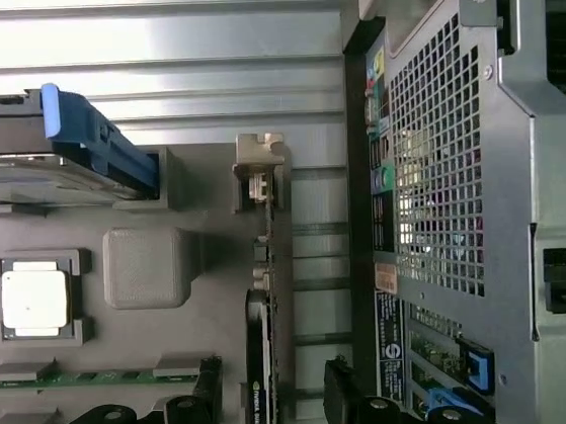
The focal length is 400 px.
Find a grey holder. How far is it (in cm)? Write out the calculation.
Position in the image: (152, 267)
Edges: (151, 228), (151, 308)
Apparent span = 308 − 228 = 80 px
True span ≈ 2.8 cm
Distance from the camera = focal length × true span / apparent span = 400 × 2.8 / 80 = 14.0 cm
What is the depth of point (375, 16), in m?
0.23
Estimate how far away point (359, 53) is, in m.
0.26
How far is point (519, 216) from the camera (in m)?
0.12
